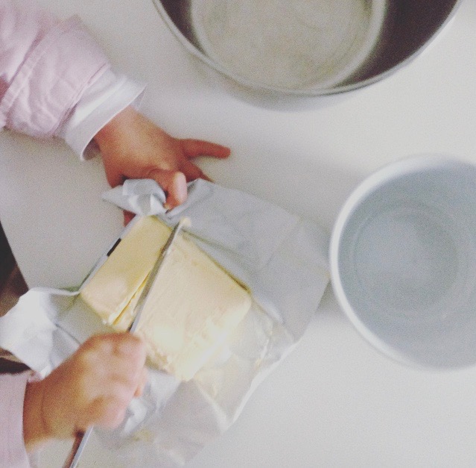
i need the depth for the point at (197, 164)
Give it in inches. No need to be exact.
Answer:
23
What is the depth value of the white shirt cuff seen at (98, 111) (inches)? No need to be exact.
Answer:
22
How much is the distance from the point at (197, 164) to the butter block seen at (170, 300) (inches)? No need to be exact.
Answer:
4
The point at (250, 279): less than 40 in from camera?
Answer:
yes
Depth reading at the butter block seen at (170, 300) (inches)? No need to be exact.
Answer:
21
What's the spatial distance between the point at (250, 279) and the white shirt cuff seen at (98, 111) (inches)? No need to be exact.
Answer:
7
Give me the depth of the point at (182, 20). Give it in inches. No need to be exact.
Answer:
22
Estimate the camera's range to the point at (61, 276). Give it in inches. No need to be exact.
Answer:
22
